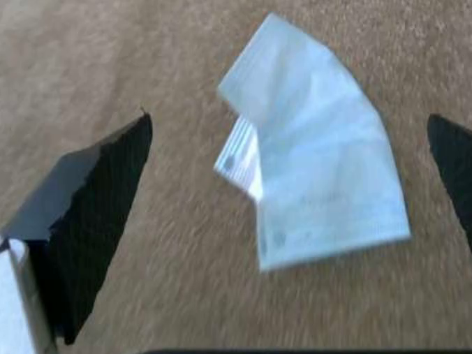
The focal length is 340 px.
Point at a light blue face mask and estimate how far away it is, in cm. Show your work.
Pixel: (308, 148)
Opposite edges: (219, 155), (378, 116)
Span in pixels = sqrt((378 - 219)^2 + (155 - 116)^2) = 164 px
Actual span: about 11.0 cm
Depth = focal length * actual span / span in pixels = 340 * 11.0 / 164 = 22.8 cm
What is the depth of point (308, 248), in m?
0.21
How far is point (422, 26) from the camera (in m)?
0.23
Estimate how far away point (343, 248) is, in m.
0.20
